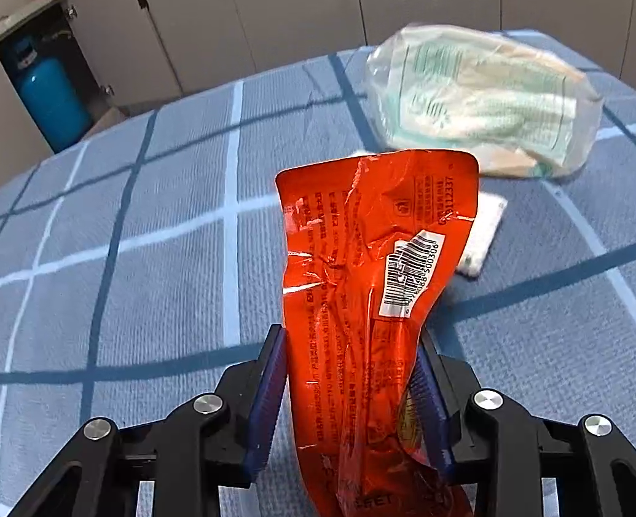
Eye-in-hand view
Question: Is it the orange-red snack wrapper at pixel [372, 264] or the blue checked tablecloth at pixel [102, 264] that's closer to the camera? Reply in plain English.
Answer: The orange-red snack wrapper is closest.

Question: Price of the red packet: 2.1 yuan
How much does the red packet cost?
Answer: The red packet costs 2.1 yuan.

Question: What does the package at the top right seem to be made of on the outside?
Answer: Its outside looks like clear, crinkly plastic with green printing.

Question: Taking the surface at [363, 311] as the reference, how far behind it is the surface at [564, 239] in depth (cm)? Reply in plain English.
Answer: Looks like 7.0 cm.

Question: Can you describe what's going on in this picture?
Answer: A black two-fingered gripper is holding a shiny red-orange packet with a barcode label above a surface covered in blue checked cloth. A clear plastic package with green printing and a small white item lie behind it. Pale cabinets line the background, with a blue cylinder visible in an open one at the left.

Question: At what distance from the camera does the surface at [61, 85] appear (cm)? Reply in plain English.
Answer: I'd estimate 130.8 cm.

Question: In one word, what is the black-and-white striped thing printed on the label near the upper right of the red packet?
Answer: Barcode

